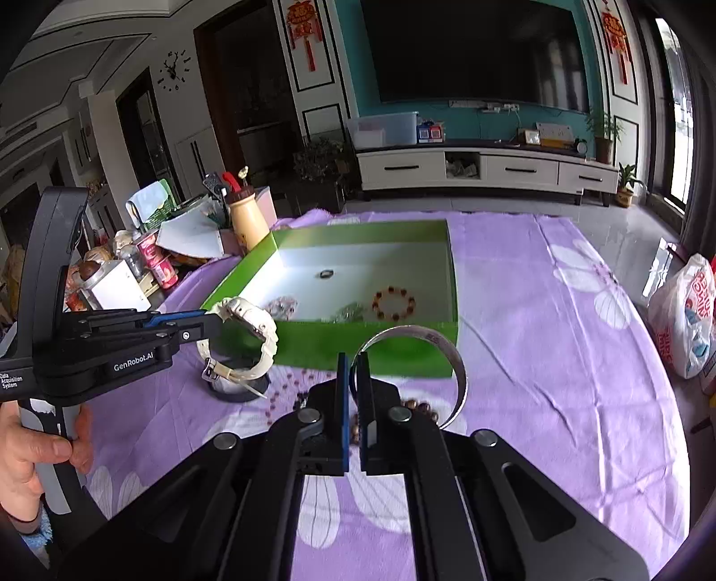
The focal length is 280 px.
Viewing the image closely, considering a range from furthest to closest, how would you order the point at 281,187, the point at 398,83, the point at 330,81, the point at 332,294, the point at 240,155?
the point at 281,187, the point at 240,155, the point at 330,81, the point at 398,83, the point at 332,294

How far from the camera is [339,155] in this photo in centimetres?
188.6

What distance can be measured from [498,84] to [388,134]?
95.5 centimetres

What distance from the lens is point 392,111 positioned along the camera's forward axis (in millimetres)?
1754

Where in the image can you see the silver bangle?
(448, 353)

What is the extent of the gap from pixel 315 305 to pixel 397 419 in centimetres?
30.5

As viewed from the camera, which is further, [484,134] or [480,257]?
[484,134]

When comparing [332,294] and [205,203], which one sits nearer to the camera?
[332,294]

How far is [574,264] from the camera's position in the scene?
33.6cm

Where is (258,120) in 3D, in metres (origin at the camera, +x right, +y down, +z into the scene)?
(-1.320, -2.360, 3.134)

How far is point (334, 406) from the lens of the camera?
8.6 cm

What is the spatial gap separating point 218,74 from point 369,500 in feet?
10.65

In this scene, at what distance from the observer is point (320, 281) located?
41.8 cm

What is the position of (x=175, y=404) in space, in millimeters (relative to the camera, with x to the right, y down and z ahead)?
(-217, 139, 262)

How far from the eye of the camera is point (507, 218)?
1.610 ft

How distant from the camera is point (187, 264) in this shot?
560mm

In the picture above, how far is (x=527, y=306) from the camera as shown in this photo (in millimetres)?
295

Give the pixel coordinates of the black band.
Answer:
(237,389)

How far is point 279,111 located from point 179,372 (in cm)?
380.9
